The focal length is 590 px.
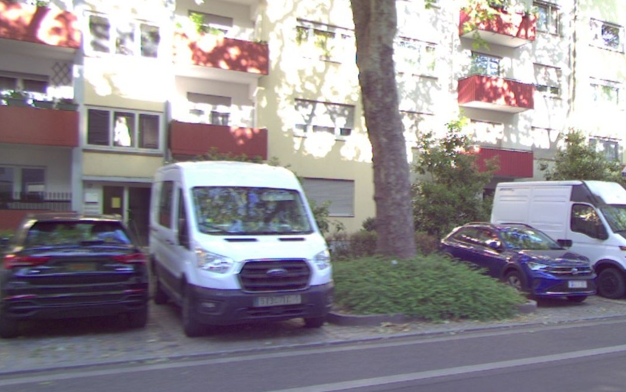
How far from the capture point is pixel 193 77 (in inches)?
857

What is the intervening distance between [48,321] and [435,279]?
19.2 feet

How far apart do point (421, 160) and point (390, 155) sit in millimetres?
10567

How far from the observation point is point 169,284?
853 cm

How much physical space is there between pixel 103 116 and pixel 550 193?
1514 centimetres

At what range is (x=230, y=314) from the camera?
7669 mm

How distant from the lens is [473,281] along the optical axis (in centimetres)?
985

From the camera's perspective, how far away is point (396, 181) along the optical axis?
10.8 m

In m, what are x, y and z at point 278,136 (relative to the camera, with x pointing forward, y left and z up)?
(21.60, 1.13, 2.02)

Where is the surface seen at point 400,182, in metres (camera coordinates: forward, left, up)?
(10.84, -1.62, 0.23)

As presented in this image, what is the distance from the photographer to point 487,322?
9.07m

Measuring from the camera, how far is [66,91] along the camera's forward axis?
20.3 m

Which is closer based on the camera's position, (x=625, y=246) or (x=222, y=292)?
(x=222, y=292)

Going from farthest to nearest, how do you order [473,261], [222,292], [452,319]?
[473,261] → [452,319] → [222,292]

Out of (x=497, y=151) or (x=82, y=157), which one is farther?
(x=497, y=151)

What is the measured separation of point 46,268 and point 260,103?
1410 cm

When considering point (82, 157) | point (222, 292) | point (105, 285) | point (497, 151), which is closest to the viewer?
point (222, 292)

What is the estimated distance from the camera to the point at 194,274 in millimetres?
7820

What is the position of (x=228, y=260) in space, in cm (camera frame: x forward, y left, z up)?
(772, 104, -78)

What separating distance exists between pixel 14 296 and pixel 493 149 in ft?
64.1

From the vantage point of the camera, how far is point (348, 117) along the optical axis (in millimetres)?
22731

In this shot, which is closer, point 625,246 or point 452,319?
point 452,319

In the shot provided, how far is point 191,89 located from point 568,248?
14.8 metres
